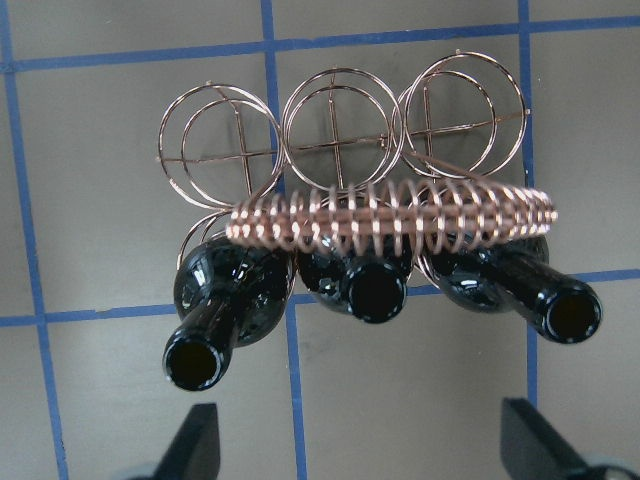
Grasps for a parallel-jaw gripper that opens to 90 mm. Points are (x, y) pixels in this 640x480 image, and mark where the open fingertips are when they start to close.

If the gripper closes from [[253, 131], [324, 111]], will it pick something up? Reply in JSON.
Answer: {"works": true}

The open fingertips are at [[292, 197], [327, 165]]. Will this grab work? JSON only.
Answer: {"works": false, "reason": "blocked"}

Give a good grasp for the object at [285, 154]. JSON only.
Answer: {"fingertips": [[255, 151], [320, 128]]}

